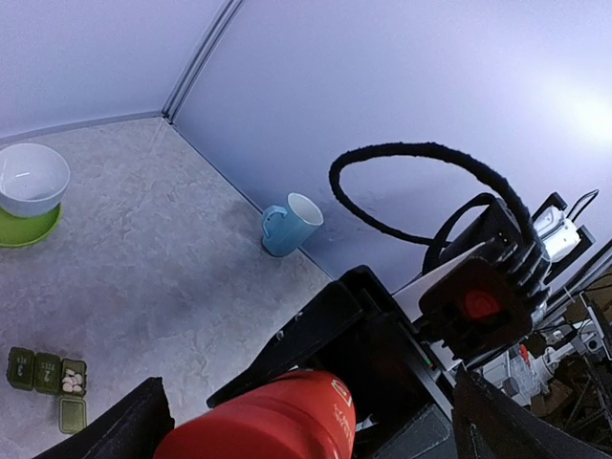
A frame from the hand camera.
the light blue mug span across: 12.4 cm
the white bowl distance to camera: 36.5 cm
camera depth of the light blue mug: 60.4 cm
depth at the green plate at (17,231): 33.2 cm
